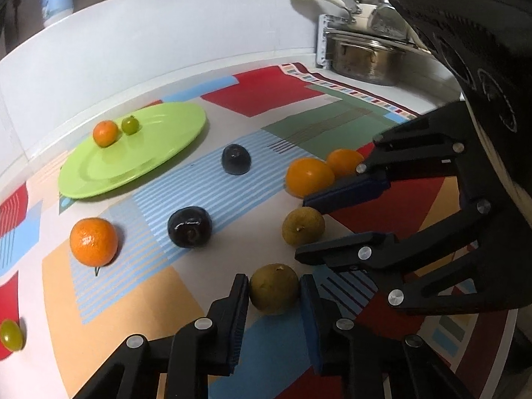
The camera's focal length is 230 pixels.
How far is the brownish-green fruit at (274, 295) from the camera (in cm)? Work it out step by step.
Physical size ≈ 2.6 cm
Edges: (274, 263), (274, 314)
Size in the image = 314 - 263 = 51 px
Depth = focal length × physical size / size in the image = 230 × 2.6 / 51 = 11.7 cm
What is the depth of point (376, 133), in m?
0.265
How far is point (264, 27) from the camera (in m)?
0.379
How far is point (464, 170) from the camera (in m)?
0.077
